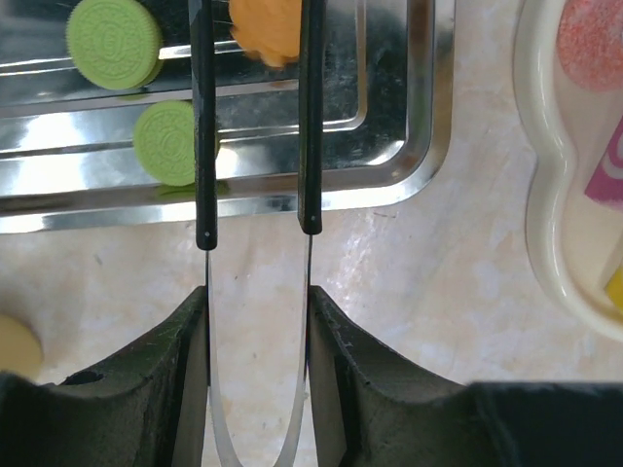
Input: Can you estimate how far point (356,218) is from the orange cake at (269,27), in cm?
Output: 10.9
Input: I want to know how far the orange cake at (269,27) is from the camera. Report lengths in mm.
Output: 196
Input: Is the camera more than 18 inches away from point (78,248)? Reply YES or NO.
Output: NO.
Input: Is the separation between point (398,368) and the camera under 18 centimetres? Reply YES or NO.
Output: YES.
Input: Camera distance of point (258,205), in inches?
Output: 9.0
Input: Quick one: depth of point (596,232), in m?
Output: 0.249
